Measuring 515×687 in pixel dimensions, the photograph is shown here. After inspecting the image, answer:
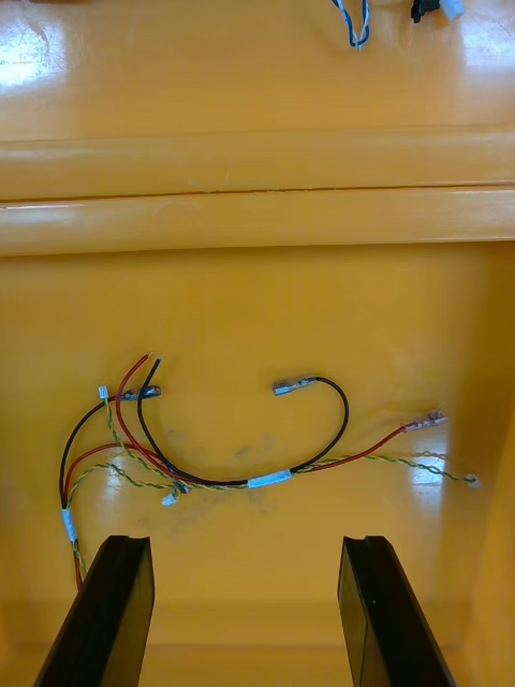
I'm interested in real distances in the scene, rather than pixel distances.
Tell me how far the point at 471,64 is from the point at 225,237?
123 millimetres

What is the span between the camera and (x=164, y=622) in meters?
0.270

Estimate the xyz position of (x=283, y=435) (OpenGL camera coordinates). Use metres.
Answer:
(0.018, -0.048, -0.219)

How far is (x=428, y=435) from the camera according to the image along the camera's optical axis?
21.8cm

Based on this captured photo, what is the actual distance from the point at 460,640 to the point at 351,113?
1.021ft

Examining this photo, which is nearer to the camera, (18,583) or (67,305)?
(67,305)

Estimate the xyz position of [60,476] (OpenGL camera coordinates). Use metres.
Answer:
(-0.102, -0.072, -0.228)

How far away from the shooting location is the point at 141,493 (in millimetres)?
233

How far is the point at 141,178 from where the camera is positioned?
0.387 feet

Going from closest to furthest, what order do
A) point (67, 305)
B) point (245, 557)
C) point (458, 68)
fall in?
1. point (458, 68)
2. point (67, 305)
3. point (245, 557)

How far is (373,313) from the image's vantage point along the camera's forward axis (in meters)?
0.195

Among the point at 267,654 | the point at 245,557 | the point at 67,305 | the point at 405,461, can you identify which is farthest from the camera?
the point at 267,654

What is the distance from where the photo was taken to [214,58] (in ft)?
0.522

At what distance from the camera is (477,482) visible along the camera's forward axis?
0.228m

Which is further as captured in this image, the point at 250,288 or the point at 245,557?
the point at 245,557

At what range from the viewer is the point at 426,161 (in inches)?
4.56

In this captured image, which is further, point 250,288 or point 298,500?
point 298,500

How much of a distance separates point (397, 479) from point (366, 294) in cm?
10.5

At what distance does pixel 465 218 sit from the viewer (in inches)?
4.71

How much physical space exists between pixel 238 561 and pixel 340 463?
9.1 cm

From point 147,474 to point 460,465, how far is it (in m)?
0.168

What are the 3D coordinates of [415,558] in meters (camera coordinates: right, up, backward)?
(0.099, -0.127, -0.248)

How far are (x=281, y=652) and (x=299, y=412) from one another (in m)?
0.177
